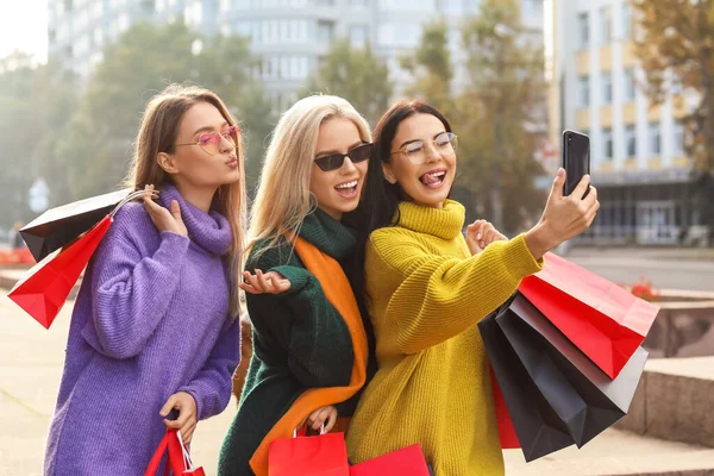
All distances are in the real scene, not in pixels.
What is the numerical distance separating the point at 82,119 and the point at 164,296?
67.9 metres

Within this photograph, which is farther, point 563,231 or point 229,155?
point 229,155

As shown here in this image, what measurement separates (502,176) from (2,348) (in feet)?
125

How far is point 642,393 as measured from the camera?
7238mm

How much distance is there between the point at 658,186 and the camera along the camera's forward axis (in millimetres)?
57000

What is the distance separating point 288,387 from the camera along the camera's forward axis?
11.5ft

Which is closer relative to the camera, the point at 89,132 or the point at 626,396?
the point at 626,396

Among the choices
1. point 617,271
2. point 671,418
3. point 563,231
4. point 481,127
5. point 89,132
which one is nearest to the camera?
point 563,231

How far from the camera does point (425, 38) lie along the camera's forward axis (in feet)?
154

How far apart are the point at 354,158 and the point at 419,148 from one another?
196mm

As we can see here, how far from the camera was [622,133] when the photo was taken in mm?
58312

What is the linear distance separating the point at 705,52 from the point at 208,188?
31204 mm

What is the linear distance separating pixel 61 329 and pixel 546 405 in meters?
11.2

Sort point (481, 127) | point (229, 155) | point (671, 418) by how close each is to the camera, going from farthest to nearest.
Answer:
1. point (481, 127)
2. point (671, 418)
3. point (229, 155)

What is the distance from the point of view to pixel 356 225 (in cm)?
363

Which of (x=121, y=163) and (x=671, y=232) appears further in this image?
(x=121, y=163)

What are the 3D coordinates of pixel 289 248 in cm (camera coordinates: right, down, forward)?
(-19, 3, 345)

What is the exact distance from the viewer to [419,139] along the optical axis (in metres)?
3.59

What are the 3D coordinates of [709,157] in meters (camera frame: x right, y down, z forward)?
(9.72, -2.21, 33.53)

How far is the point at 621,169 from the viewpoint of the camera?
2280 inches

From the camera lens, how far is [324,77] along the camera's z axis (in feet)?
191

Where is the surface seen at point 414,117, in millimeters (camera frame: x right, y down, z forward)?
(172, -360, 3623)

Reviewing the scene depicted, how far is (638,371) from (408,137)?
95 centimetres
